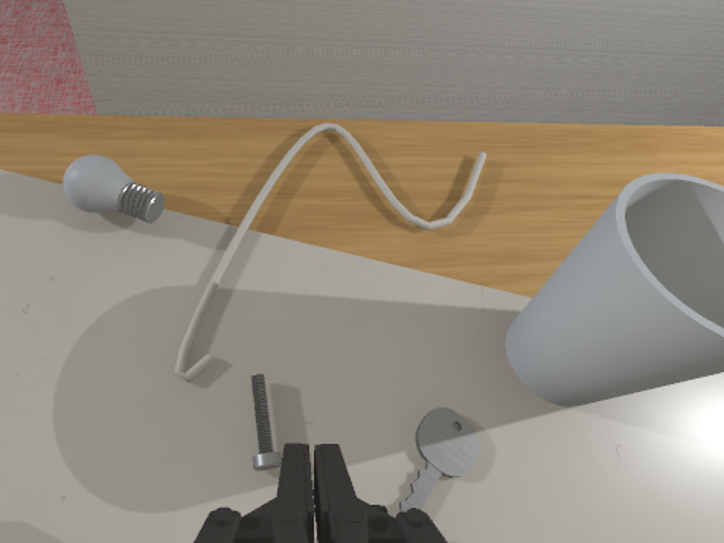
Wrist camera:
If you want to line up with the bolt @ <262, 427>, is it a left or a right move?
I'm going with left.

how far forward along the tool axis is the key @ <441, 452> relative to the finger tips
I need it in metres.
Something like 0.045 metres.

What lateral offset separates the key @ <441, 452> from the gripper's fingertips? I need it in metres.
Best guess: 0.057 metres right.

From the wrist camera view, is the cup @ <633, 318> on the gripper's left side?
No

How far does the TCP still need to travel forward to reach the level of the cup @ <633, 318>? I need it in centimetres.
Close to 0.6 centimetres.

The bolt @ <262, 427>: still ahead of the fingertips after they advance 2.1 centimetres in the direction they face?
Yes

